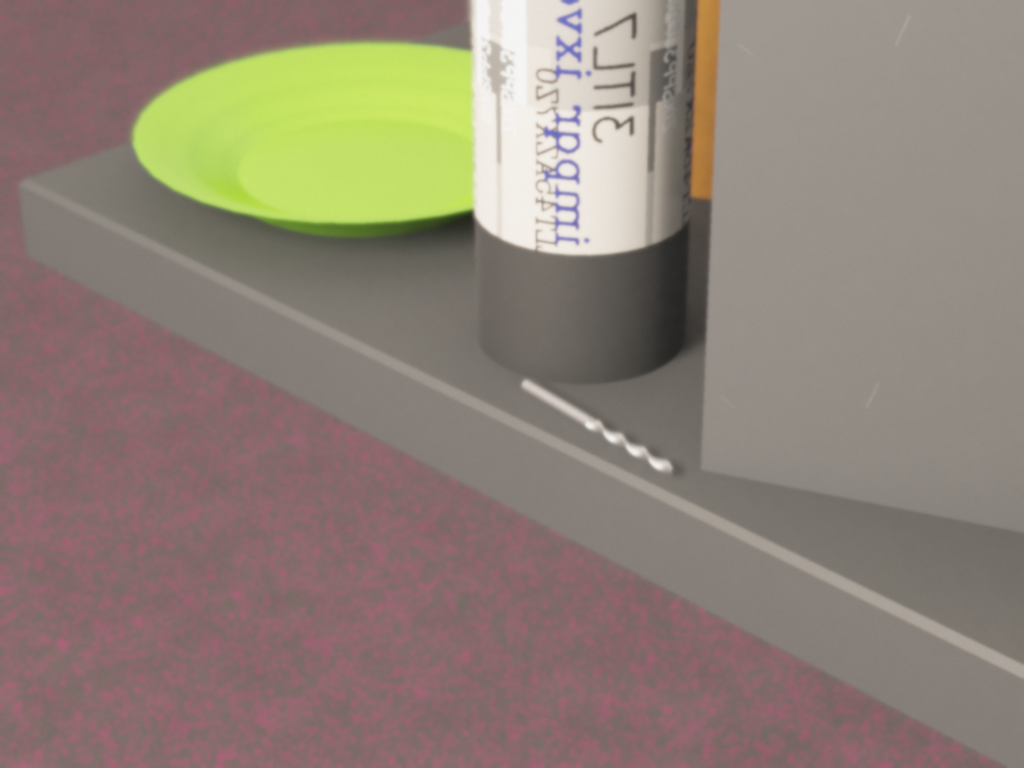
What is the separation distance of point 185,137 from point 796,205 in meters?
0.271

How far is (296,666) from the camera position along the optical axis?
2.125m

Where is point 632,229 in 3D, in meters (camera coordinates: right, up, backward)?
(0.032, 0.041, -0.628)

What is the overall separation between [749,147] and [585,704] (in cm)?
155.1

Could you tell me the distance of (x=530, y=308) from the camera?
64.1 centimetres

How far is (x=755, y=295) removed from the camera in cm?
57.9

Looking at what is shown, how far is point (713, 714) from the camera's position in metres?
2.061

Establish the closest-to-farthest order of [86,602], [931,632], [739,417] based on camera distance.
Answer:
[931,632] → [739,417] → [86,602]

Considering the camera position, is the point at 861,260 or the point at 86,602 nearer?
the point at 861,260

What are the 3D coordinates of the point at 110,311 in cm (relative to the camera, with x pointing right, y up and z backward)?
(-46.8, 8.4, -273.6)

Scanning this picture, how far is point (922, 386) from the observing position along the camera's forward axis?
573 millimetres

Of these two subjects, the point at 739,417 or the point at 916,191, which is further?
the point at 739,417

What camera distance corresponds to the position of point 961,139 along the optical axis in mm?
540

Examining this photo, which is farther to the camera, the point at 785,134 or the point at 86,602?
the point at 86,602

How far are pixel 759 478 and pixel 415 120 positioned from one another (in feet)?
0.813

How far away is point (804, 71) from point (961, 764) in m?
1.538

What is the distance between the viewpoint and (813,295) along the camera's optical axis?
57.3 centimetres

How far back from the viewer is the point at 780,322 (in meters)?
0.580

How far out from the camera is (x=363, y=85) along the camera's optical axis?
2.660ft

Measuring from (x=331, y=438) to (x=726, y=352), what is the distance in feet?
6.257

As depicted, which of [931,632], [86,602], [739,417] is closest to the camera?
[931,632]

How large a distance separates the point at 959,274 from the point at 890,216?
0.070ft

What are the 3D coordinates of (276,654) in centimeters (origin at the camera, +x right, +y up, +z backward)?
(-21.5, -24.7, -214.1)
